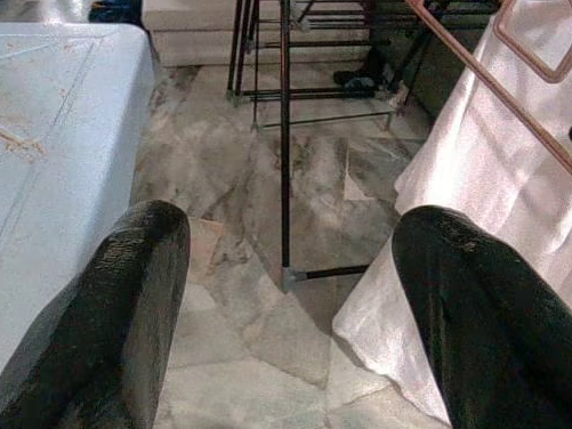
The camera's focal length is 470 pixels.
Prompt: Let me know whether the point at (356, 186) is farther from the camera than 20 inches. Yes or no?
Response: yes

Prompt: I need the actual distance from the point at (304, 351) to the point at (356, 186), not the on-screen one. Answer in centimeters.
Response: approx. 56.6 centimeters

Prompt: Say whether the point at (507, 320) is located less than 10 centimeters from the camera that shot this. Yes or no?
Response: yes

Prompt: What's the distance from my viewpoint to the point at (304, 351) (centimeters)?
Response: approx. 96.4 centimeters

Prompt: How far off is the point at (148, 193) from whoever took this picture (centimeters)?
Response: approx. 126.2 centimeters

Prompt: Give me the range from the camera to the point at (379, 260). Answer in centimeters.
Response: approx. 80.1 centimeters

